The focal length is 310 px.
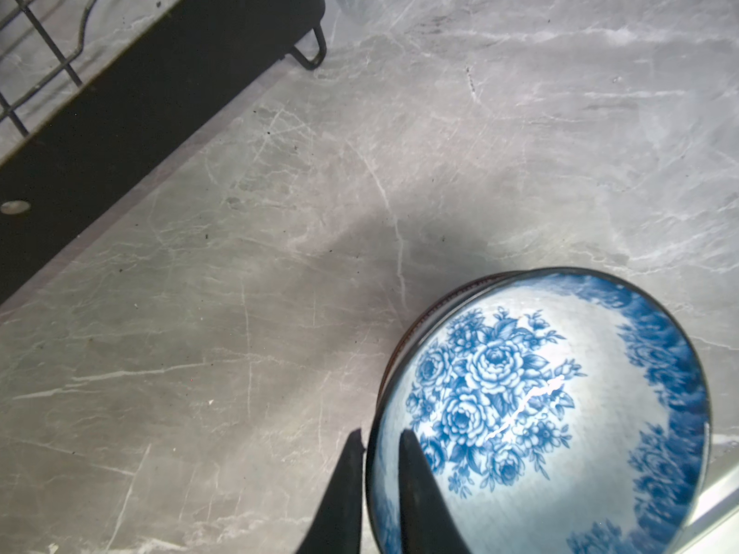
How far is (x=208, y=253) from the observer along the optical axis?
0.186 meters

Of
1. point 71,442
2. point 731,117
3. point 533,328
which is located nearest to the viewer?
point 533,328

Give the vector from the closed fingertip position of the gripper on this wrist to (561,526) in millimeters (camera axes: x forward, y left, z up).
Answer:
(21, -70, -39)

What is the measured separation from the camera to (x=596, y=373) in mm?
121

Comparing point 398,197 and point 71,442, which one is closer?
point 398,197

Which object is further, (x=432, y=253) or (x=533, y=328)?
(x=432, y=253)

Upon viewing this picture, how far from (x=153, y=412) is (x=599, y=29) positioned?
328mm

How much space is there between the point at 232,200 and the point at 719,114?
273mm

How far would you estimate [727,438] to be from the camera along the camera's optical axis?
0.166 metres

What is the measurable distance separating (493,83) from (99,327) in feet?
0.874

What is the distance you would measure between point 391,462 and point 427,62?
183 millimetres

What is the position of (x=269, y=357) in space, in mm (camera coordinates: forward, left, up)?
(187, 59, -44)

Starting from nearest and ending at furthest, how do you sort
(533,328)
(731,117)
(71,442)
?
(533,328)
(731,117)
(71,442)

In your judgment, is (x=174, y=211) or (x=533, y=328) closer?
(x=533, y=328)

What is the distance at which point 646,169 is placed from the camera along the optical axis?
16.2cm

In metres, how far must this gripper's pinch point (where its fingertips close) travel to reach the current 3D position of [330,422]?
0.099

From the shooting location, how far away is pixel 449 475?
12.0 cm

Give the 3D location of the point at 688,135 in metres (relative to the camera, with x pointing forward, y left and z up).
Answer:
(0.160, -0.174, 0.072)

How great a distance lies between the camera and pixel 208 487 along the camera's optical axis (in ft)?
0.638

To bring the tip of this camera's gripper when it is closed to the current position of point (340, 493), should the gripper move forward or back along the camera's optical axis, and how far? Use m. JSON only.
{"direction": "back", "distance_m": 0.026}

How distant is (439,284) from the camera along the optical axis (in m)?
0.176

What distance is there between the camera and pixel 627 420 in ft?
0.385

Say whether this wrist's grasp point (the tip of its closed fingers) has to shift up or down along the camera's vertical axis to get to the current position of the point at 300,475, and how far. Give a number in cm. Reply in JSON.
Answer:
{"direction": "down", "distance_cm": 6.2}

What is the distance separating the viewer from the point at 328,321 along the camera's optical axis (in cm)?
18.2

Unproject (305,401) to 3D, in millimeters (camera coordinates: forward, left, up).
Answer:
(186, 38, -69)

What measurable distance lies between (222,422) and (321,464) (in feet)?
0.209

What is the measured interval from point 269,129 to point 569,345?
18.3cm
